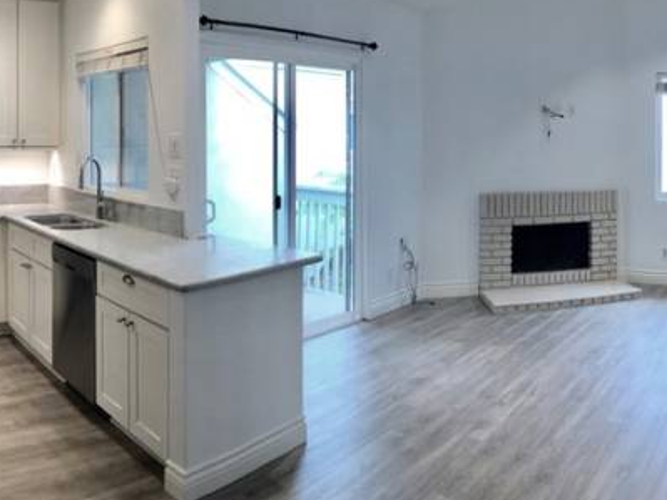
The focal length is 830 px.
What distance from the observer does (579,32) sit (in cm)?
784

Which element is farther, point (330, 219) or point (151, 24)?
point (330, 219)

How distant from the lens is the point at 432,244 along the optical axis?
744cm

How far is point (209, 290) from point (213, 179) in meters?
2.12

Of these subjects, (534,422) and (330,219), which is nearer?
(534,422)

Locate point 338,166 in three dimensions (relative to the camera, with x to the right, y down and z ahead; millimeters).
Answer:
(32, -634, 6266)

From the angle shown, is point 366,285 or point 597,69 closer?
point 366,285

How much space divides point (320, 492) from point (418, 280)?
422 cm

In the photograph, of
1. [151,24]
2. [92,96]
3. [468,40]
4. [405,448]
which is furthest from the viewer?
[468,40]

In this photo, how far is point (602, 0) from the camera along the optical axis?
311 inches

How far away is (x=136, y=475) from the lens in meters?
3.40

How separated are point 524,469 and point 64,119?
4.20 meters

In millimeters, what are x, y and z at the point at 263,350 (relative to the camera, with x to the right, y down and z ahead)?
(-299, 423, 3472)

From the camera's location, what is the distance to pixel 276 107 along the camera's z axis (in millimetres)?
5632

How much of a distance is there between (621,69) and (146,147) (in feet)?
16.8

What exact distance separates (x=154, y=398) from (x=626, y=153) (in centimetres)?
611

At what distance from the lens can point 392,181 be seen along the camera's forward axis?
6830 millimetres

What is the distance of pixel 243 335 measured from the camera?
336 cm

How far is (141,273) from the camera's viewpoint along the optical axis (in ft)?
10.9

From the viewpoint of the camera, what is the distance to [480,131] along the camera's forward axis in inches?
299

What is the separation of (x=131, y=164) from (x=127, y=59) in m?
0.65

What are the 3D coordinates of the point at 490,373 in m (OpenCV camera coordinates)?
(0.94, 0.74, 5.04)

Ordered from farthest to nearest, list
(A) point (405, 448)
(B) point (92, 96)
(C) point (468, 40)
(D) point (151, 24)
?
(C) point (468, 40) → (B) point (92, 96) → (D) point (151, 24) → (A) point (405, 448)
